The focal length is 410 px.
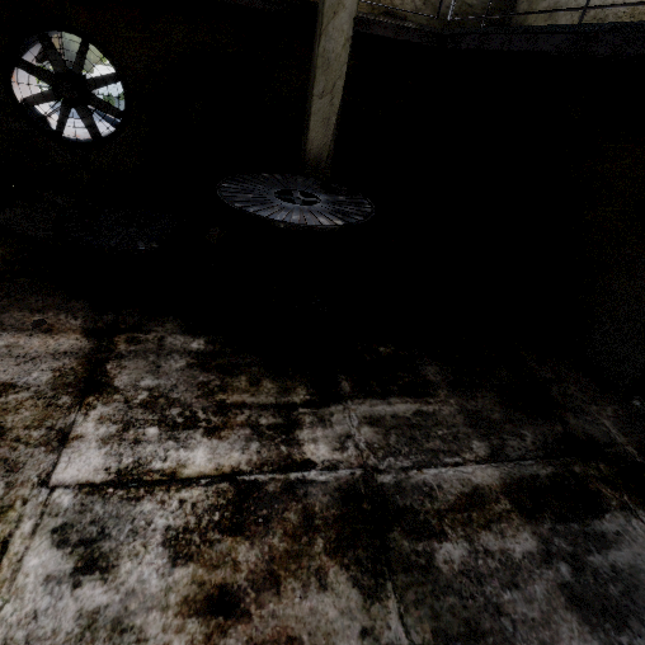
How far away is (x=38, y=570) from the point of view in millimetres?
3088

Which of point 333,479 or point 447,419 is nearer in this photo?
point 333,479

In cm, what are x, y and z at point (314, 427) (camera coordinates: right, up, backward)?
(-8, -111, -449)

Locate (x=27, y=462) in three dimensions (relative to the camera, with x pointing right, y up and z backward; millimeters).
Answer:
(-2568, -1206, -3713)

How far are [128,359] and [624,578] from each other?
17.6 ft

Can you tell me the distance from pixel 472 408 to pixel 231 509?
10.0 feet

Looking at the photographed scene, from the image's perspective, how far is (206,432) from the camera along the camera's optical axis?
4.24m

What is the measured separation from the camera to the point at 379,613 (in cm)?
317

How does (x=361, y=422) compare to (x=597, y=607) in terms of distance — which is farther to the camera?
(x=361, y=422)

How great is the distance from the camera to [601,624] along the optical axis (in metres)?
3.33

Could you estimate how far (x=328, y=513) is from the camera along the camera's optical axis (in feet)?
12.2

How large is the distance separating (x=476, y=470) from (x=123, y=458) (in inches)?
137

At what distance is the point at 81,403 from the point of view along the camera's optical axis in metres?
4.31

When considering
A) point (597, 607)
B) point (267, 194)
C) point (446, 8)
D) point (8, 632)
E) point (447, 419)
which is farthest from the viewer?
point (446, 8)

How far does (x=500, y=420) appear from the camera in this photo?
4.98 meters

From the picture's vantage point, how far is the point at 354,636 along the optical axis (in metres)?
3.04

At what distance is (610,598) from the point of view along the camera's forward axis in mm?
3493

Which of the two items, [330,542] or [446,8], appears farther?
[446,8]

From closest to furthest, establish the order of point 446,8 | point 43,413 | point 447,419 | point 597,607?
point 597,607 < point 43,413 < point 447,419 < point 446,8

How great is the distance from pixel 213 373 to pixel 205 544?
1945 millimetres

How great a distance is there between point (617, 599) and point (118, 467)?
4384 mm

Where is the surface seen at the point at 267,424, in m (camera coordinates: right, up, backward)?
(-0.58, -1.07, -4.42)

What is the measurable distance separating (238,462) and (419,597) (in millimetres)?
1880
